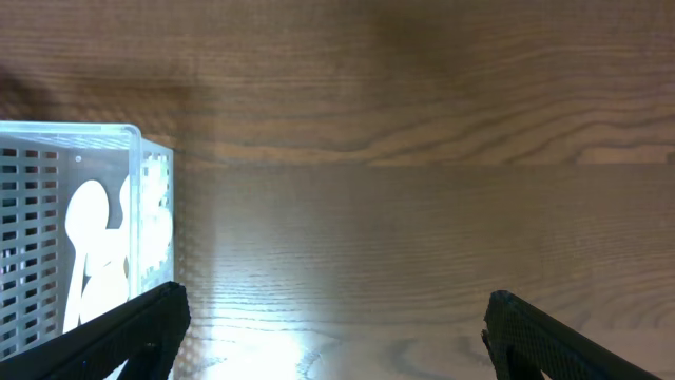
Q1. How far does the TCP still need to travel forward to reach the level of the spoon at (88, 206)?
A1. Still 8.5 in.

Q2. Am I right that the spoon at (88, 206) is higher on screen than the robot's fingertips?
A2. Yes.

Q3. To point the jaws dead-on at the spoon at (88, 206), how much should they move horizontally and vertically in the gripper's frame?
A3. Move 9.4 in to the left and 3.2 in down.

